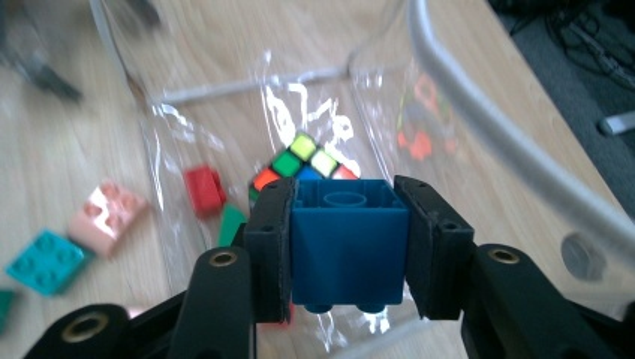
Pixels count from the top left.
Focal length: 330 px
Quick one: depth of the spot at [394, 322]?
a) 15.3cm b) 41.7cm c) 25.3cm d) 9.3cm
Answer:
c
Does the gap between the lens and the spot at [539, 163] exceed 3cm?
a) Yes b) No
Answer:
a
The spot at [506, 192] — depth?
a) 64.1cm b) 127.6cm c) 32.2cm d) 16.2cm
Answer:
c
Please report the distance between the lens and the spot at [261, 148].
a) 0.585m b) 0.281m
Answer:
b
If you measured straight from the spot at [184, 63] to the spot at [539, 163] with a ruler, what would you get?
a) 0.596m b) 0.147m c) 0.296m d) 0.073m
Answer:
c
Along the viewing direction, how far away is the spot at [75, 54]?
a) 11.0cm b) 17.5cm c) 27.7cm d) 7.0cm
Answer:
c
